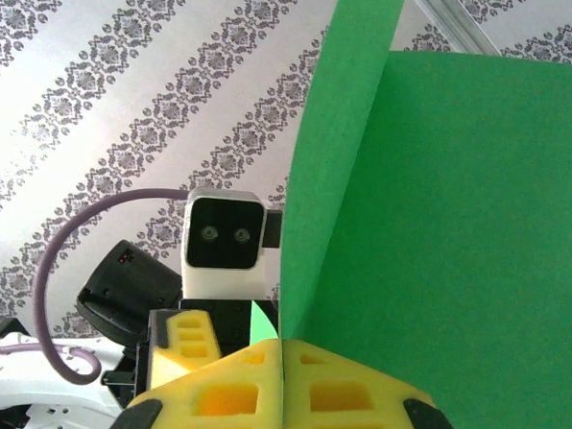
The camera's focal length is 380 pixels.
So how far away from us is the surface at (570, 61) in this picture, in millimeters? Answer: 629 millimeters
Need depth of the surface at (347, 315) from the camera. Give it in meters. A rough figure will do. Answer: 0.14 meters
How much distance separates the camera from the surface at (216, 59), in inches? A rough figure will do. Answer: 26 inches
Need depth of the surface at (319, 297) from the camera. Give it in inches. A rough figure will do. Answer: 6 inches
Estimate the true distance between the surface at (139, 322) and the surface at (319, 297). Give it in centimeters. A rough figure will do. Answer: 18 centimeters
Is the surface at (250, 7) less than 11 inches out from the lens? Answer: Nope
